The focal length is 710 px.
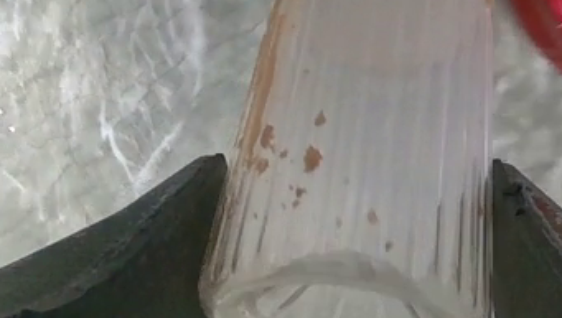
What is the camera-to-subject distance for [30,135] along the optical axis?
27.5 centimetres

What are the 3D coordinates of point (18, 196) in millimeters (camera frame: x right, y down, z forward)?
(-94, 13, 279)

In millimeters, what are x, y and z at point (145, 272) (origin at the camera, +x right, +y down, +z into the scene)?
(-18, 15, 101)

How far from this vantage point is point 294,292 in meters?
0.12

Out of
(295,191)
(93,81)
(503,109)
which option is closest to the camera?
(295,191)

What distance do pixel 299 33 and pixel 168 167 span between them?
0.16 metres

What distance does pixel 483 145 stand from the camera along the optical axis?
0.444ft

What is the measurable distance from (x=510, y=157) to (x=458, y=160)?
20.1 centimetres

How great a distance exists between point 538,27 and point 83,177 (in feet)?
0.61

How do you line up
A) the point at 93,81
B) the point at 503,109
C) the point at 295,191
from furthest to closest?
the point at 503,109 → the point at 93,81 → the point at 295,191

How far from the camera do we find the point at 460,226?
0.394 feet

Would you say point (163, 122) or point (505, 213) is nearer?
point (505, 213)

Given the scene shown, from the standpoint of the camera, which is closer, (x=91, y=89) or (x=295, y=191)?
(x=295, y=191)

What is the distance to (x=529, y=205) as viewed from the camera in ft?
0.37

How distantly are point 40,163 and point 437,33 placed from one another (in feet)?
0.61

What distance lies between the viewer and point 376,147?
0.12m

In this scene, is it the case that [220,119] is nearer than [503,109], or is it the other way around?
[220,119]

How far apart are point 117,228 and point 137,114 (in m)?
0.18

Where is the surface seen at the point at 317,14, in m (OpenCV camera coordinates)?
(0.007, -0.029, 0.140)

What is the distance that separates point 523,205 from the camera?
11.4 centimetres

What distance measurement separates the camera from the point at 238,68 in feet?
0.92

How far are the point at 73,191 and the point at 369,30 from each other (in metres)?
0.18

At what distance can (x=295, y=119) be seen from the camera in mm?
128
